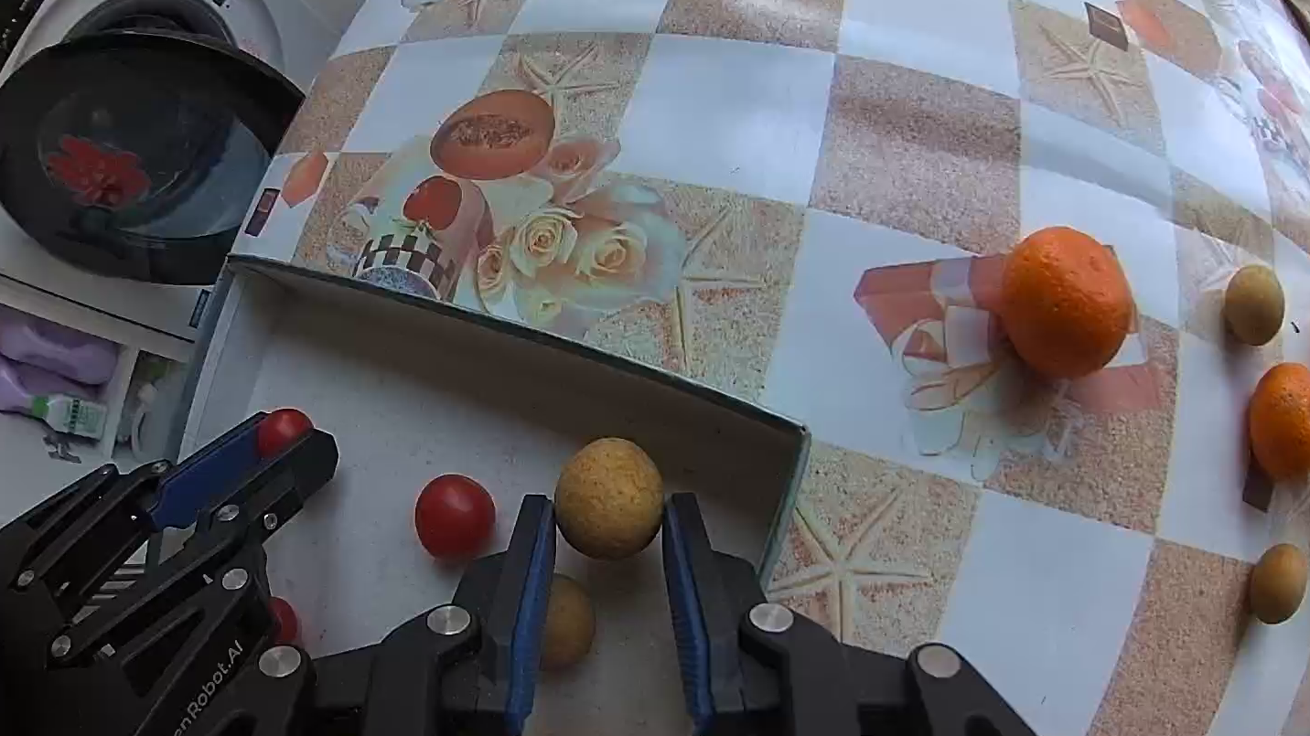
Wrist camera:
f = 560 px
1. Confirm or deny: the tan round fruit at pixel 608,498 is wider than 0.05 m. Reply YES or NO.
NO
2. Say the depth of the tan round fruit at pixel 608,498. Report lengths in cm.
Roughly 11.5 cm.
